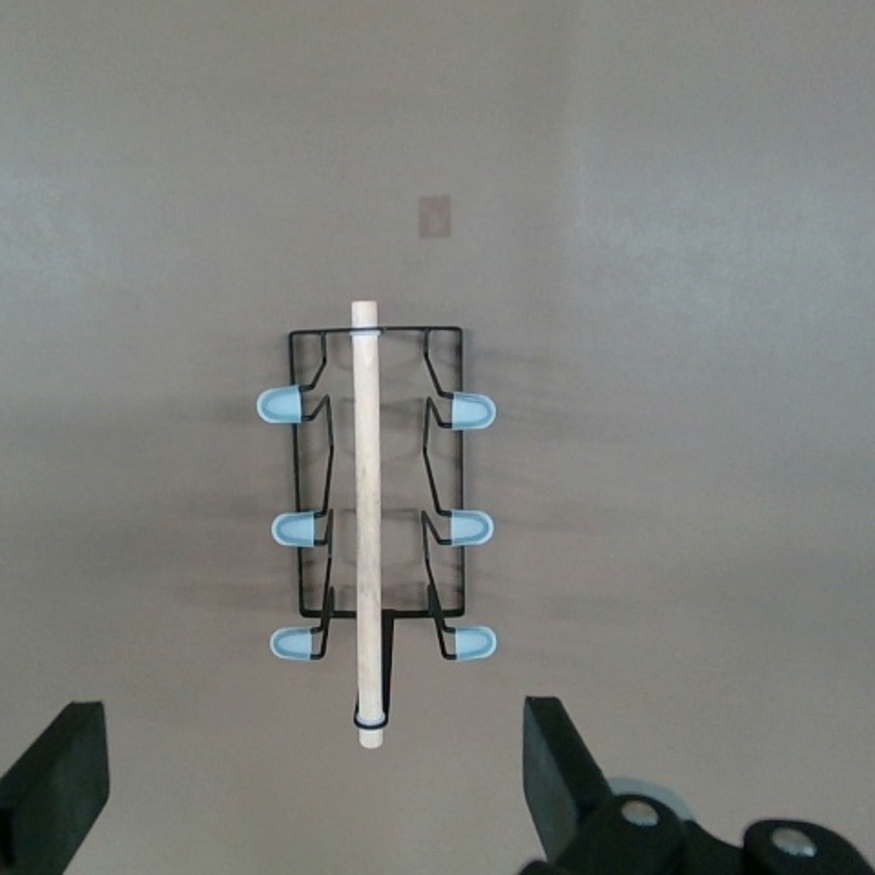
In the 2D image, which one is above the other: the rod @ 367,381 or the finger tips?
The rod @ 367,381.
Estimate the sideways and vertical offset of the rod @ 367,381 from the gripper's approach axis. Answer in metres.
Right by 0.012m / up by 0.077m.
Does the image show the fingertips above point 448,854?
Yes.
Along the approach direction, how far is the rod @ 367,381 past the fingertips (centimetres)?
22.1cm.
